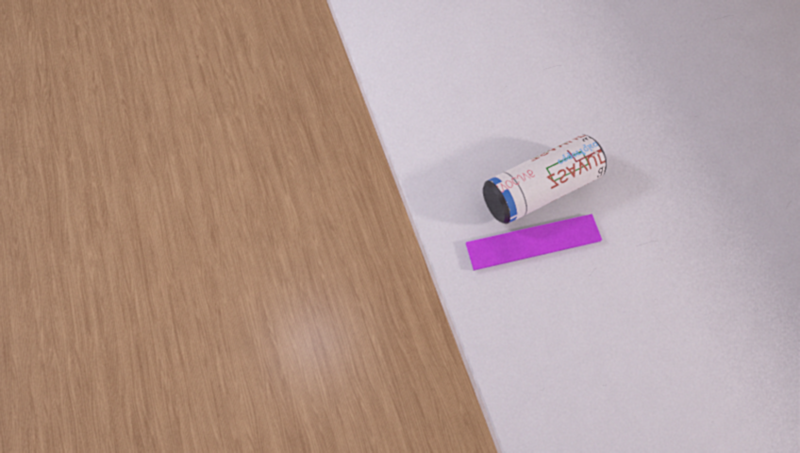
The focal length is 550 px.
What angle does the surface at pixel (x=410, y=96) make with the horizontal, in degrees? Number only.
0
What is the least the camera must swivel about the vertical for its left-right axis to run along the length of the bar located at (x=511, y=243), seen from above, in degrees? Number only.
13
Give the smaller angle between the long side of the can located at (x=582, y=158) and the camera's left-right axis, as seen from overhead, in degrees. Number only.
28
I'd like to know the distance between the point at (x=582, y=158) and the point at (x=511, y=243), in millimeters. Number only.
120
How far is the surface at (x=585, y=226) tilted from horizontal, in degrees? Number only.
0
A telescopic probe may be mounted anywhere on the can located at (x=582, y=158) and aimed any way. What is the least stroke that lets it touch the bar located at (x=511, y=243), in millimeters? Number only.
11
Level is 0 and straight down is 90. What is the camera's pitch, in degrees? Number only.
69
